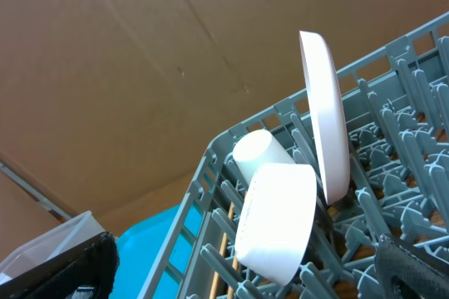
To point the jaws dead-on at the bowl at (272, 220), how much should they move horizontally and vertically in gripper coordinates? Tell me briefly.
Shift 22mm to the right and 78mm down.
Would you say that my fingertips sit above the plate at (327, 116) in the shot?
No.
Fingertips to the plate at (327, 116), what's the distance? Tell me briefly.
I estimate 133mm.
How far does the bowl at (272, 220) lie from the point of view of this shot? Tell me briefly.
It's about 227mm away.
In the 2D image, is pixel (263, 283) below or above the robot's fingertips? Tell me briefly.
In the 2D image, pixel (263, 283) is below the robot's fingertips.
